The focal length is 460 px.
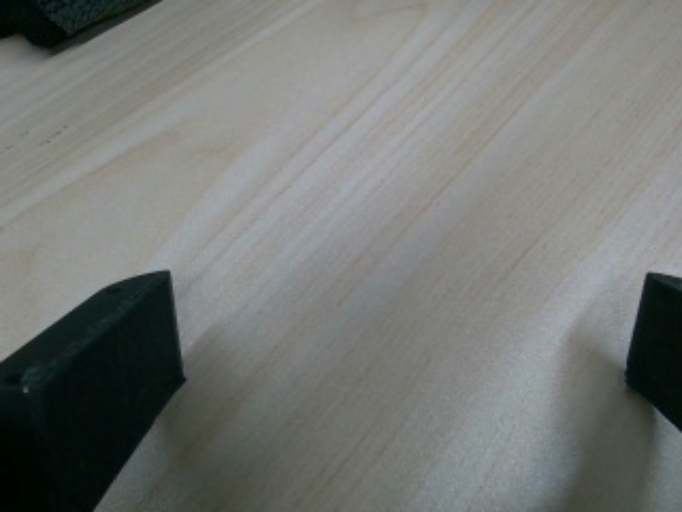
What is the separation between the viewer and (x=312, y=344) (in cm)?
9.9

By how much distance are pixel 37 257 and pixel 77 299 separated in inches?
0.66

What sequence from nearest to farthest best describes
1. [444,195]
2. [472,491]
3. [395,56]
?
[472,491] < [444,195] < [395,56]

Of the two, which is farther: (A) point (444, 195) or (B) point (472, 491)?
(A) point (444, 195)

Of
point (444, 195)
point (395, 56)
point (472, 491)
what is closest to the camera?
point (472, 491)

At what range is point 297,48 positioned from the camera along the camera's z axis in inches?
5.59

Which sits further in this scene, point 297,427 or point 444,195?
point 444,195

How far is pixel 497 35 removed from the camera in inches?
5.59

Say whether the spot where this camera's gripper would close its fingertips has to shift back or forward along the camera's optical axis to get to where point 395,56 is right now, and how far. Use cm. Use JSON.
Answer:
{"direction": "forward", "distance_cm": 2.7}

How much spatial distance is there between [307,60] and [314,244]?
6.3 cm

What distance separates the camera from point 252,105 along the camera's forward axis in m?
0.131

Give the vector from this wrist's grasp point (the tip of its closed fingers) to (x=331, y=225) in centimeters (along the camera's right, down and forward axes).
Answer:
(-1.8, -1.4, 0.1)

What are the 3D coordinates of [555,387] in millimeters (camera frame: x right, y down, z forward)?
(44, 27, 93)

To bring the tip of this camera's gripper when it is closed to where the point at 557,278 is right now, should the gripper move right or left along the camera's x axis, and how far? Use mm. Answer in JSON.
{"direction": "right", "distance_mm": 34}

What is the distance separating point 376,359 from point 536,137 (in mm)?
75

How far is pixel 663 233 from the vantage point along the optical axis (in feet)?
0.356

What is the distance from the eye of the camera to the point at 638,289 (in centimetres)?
10.2

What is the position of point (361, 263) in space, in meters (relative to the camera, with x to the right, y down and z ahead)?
(0.005, 0.002, 0.108)

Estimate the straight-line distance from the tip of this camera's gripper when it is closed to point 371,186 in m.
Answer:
0.026

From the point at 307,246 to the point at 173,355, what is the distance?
40mm

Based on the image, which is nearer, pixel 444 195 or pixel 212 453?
pixel 212 453

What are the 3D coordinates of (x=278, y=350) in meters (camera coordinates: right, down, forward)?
(-0.013, 0.020, 0.099)

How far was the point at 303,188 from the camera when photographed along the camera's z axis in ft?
0.387

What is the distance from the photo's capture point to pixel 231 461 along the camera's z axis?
89 mm

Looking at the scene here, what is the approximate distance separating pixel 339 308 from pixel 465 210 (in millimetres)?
40

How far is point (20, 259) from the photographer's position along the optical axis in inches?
4.39
